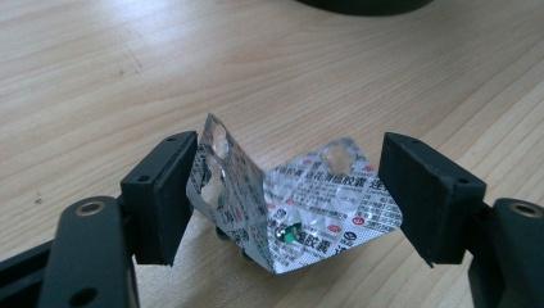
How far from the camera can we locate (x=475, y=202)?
0.071 metres

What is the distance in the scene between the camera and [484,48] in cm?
20.1

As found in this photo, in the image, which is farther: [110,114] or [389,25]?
[389,25]

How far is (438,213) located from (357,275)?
0.059m

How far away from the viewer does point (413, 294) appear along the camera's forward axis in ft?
0.391

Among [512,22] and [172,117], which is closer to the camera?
[172,117]

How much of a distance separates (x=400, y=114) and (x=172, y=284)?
14.9 centimetres

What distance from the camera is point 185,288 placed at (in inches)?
4.45

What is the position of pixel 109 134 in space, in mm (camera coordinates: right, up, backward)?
(-83, 10, -142)

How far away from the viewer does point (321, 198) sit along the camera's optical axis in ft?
0.329

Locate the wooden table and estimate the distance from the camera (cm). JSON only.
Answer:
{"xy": [96, 77], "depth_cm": 15.8}

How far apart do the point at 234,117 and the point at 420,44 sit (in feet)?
0.477

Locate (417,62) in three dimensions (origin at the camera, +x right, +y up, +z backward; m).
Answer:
(0.098, 0.062, -0.187)

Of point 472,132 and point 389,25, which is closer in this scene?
point 472,132

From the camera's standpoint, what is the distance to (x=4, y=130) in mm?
138

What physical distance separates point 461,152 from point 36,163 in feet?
0.724

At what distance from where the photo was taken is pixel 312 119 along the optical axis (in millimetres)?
157

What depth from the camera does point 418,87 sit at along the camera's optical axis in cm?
17.6
